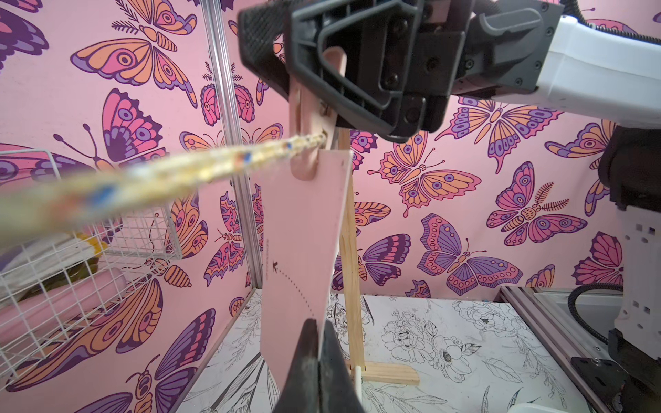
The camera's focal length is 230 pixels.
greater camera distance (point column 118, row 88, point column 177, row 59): point column 177, row 59
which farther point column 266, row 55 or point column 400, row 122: point column 400, row 122
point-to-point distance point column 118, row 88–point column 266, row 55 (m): 0.45
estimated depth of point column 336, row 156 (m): 0.08
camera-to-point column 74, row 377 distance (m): 0.31
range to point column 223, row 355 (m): 0.53
